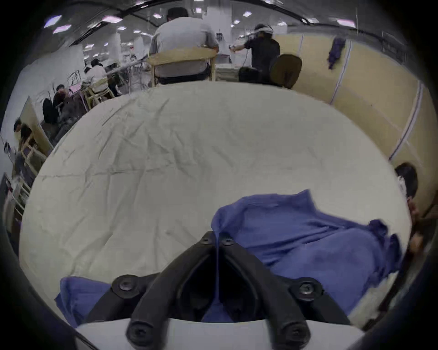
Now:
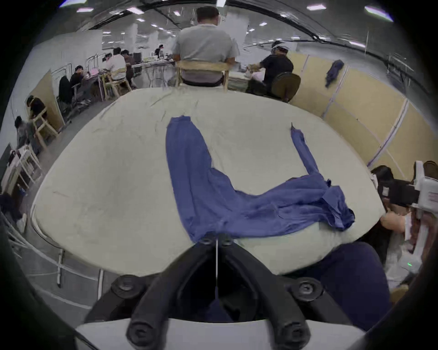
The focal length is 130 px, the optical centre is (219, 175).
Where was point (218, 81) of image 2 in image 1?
[203, 73]
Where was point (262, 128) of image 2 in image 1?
[279, 141]
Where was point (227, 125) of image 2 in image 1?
[208, 146]
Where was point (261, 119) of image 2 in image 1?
[271, 121]
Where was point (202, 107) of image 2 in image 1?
[168, 114]
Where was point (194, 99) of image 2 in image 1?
[161, 102]
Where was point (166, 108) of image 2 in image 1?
[116, 127]
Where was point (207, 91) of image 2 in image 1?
[185, 86]
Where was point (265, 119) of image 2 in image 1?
[278, 120]
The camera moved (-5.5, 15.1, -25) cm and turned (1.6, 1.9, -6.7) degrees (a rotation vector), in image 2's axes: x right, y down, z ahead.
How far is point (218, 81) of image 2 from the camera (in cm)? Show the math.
In image 1: (203, 73)
Lens distortion: too large to triangulate
Depth by eye: about 106.6 cm
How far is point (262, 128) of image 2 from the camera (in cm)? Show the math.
In image 1: (279, 141)
Lens distortion: too large to triangulate
Depth by eye: about 52.6 cm
